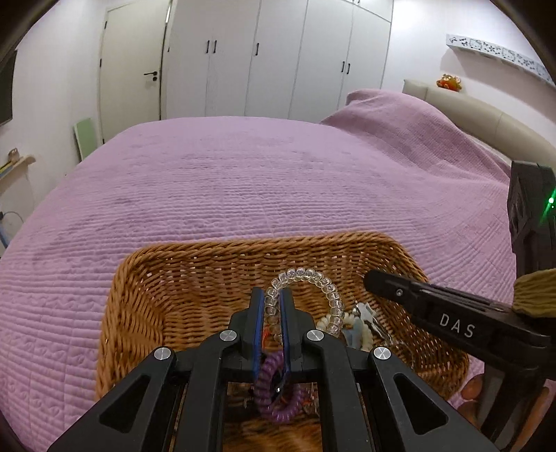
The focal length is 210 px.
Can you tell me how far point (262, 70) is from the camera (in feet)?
4.674

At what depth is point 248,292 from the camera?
7.80 inches

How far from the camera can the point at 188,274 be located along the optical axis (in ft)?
0.579

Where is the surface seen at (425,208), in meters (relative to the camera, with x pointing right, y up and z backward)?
(0.416, 0.079, -0.479)

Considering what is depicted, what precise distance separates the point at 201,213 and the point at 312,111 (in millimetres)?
1929

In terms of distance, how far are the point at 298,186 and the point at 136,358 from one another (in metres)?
0.407

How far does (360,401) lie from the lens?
0.049 m

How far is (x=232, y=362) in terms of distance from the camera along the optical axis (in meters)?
0.070

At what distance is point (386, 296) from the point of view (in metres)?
0.139

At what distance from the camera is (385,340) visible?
17.4 cm

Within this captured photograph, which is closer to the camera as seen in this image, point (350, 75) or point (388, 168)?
point (388, 168)

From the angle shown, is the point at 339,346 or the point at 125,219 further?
the point at 125,219

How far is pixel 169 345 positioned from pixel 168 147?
595 millimetres

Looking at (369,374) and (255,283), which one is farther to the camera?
(255,283)

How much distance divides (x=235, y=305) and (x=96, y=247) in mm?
220

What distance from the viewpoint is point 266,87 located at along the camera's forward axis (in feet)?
5.066

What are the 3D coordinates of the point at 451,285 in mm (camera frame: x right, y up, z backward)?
(305, -82, -268)

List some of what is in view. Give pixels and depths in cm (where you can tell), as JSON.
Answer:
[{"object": "purple coil hair tie", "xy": [275, 393]}, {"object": "beige headboard", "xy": [487, 118]}, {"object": "clear bead bracelet", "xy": [323, 285]}, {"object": "purple bedspread", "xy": [261, 181], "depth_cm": 42.8}, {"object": "brown wicker basket", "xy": [195, 271], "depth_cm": 17.8}]
